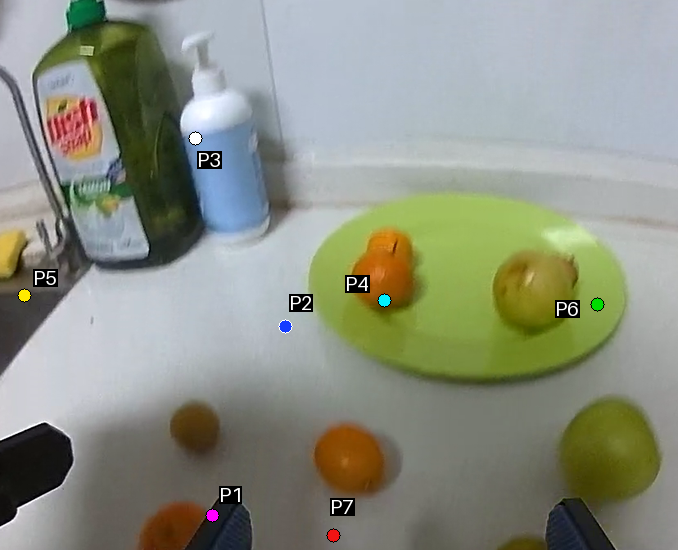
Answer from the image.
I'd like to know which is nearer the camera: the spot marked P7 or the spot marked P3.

The spot marked P7.

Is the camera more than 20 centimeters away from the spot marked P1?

No.

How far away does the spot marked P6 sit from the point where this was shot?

29.5 centimeters.

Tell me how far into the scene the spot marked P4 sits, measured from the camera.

31.8 centimeters.

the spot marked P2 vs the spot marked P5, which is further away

The spot marked P5.

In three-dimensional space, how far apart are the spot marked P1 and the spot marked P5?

51.1 centimeters.

